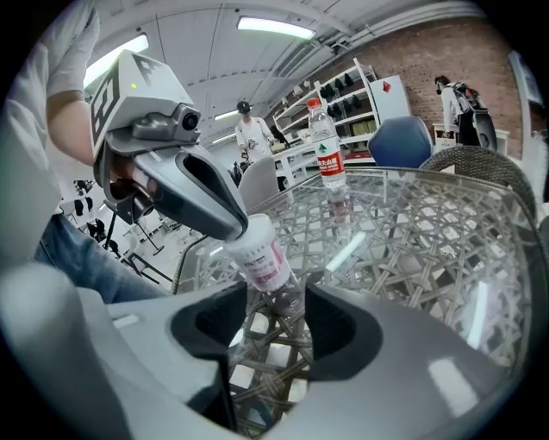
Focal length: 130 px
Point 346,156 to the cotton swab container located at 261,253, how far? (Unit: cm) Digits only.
352
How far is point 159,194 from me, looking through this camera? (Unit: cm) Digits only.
8
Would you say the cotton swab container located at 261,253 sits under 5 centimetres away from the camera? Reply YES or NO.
NO.
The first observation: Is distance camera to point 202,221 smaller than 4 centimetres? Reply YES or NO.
NO.
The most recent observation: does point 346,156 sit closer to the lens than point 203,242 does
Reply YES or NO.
NO.
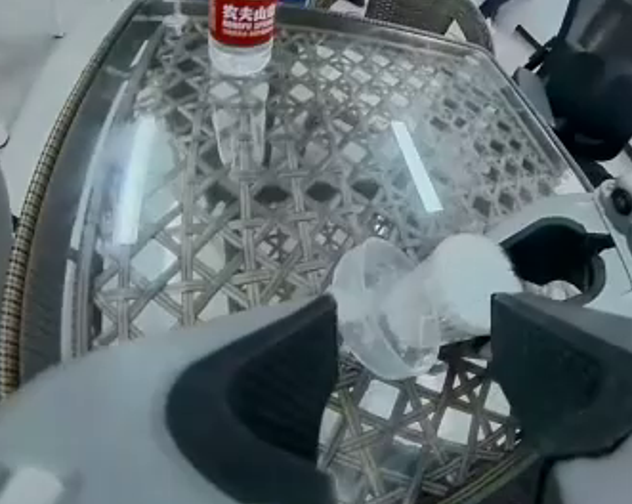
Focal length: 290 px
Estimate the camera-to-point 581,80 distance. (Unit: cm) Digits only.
49
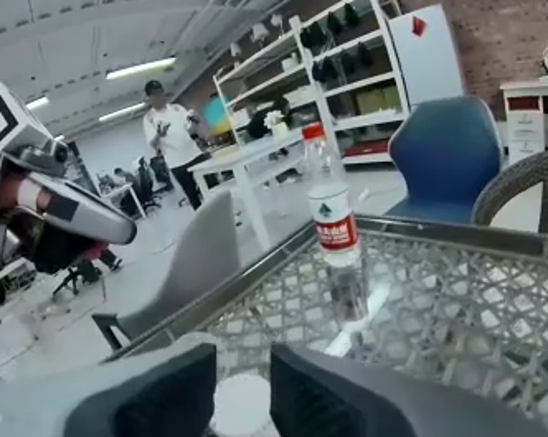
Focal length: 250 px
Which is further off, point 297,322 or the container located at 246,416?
point 297,322
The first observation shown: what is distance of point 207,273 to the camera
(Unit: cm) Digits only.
23
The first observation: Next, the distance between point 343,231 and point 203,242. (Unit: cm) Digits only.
36
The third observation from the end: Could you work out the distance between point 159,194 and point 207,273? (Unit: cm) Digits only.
21
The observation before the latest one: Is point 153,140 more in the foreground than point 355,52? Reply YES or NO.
YES.
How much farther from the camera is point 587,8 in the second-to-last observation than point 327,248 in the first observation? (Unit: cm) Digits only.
15
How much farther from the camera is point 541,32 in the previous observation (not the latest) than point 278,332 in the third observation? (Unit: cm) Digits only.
180
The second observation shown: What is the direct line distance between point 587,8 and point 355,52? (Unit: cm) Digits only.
73
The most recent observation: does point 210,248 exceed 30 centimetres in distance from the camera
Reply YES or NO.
YES.
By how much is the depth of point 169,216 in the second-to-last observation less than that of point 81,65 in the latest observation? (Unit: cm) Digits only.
276
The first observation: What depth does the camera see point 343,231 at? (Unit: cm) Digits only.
20
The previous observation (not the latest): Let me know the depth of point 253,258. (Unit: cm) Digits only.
23
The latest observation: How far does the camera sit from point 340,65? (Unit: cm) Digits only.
272
